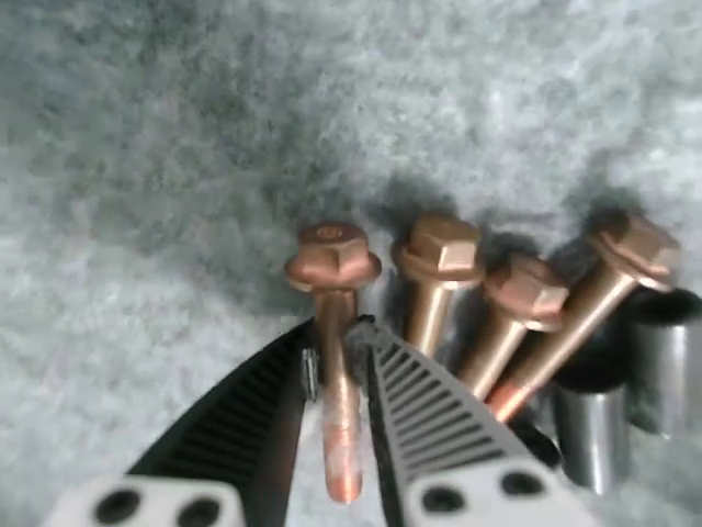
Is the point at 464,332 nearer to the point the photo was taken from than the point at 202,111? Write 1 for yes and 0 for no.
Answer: 0
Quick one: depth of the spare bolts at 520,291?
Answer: 107 millimetres
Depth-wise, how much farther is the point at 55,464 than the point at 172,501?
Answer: 74 millimetres
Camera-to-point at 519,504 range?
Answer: 70 millimetres
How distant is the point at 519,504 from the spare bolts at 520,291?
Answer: 48 millimetres
